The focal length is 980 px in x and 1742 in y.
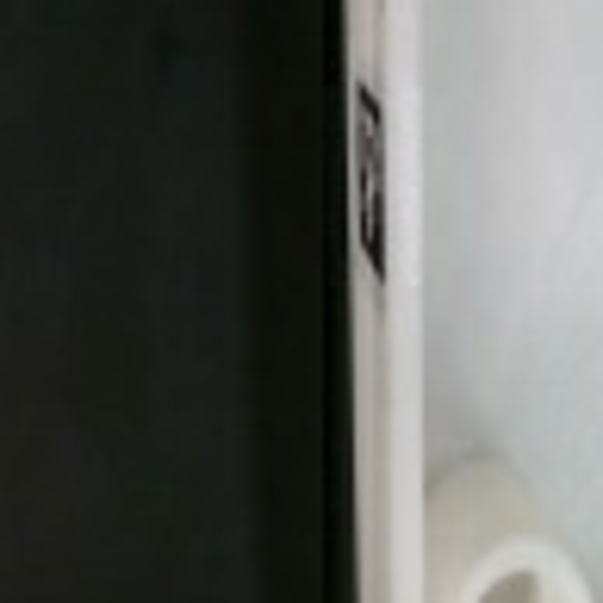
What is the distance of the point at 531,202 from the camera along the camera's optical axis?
22.0cm

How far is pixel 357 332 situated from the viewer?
0.693 feet

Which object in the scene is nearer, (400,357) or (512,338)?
(400,357)

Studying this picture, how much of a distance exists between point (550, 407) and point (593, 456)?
0.013 m

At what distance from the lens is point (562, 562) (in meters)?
0.206

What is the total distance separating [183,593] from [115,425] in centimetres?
2.8

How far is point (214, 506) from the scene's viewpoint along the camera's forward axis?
220mm

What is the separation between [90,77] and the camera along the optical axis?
199mm

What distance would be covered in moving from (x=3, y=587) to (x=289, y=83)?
0.292 ft

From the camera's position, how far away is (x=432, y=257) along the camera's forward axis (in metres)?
0.218

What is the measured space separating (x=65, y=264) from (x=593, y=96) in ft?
0.374

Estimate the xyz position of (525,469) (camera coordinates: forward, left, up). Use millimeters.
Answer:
(230, -50, -21)

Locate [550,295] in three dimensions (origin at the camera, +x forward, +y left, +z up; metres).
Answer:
(0.224, -0.054, 0.001)

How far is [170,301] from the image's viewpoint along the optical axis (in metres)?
0.210

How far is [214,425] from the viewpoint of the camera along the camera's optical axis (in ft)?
0.710

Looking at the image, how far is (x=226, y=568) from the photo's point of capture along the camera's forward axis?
0.223 m

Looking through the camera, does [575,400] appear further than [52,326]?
Yes

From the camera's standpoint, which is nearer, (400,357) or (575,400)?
(400,357)

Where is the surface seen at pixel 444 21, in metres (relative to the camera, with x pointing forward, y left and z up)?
(0.210, -0.029, 0.033)

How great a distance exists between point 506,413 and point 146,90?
90mm
